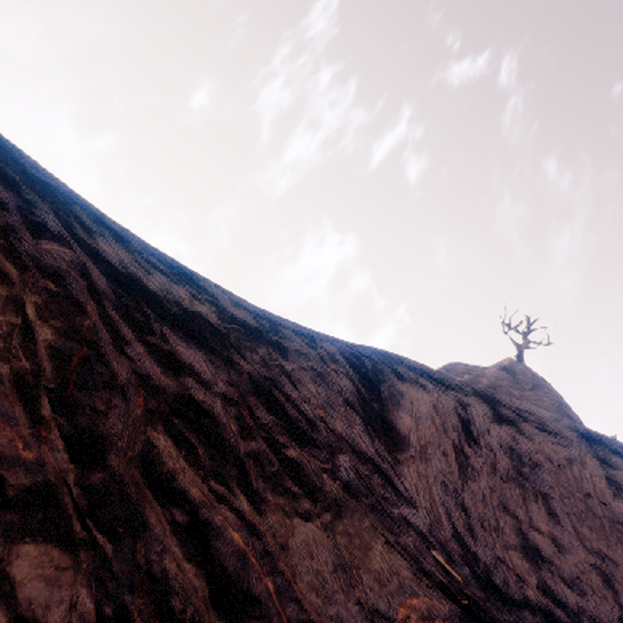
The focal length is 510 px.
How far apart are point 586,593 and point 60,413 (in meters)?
9.54

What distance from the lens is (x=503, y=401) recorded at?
501 inches

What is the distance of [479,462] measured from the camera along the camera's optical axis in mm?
9205

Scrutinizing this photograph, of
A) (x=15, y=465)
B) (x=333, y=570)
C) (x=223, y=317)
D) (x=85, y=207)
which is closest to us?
(x=15, y=465)

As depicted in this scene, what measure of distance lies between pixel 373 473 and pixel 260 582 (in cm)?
290

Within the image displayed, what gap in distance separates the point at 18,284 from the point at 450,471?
737cm

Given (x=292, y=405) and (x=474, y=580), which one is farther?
(x=474, y=580)

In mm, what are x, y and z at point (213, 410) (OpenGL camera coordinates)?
(-649, -653, -3365)

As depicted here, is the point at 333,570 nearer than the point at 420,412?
Yes

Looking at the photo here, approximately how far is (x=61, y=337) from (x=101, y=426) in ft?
1.78

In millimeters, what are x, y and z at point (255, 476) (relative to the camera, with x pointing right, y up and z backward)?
(-357, -1030, -3224)

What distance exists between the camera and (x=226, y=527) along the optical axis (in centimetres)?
266

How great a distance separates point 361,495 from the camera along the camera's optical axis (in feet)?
14.4

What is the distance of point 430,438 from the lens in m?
8.20

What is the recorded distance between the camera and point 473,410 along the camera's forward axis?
33.7ft

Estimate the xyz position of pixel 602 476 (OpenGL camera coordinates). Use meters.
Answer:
(6.26, -3.55, -11.54)

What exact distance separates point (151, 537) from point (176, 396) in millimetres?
1055

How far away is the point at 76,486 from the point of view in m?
2.02

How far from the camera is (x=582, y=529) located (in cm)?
997

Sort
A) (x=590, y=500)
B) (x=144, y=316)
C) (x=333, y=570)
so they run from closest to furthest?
(x=333, y=570)
(x=144, y=316)
(x=590, y=500)

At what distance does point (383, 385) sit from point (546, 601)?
392cm

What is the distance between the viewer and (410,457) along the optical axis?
7.40m

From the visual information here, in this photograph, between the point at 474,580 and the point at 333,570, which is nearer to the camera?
the point at 333,570
